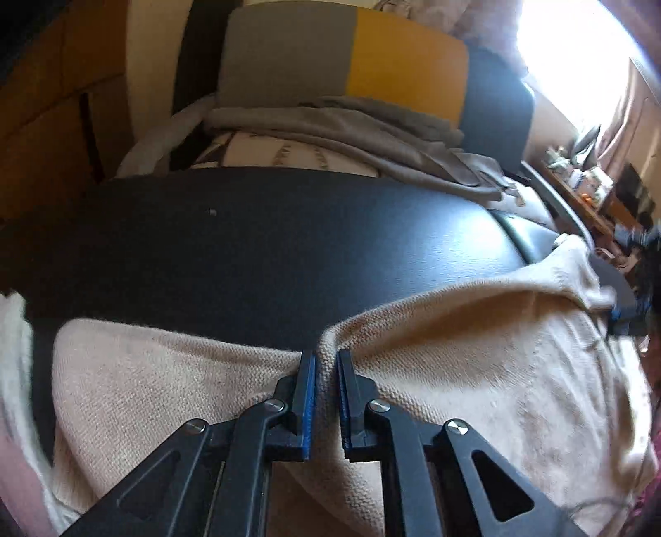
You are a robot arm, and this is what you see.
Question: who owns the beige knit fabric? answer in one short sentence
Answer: i can't tell who owns it from the photo.

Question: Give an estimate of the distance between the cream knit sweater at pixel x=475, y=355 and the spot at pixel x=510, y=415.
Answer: 5.8 cm

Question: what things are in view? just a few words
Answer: gripper, beige knit fabric, black padded surface, grey cloth, cushion, window, curtains

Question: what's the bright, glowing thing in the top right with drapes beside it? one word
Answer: window

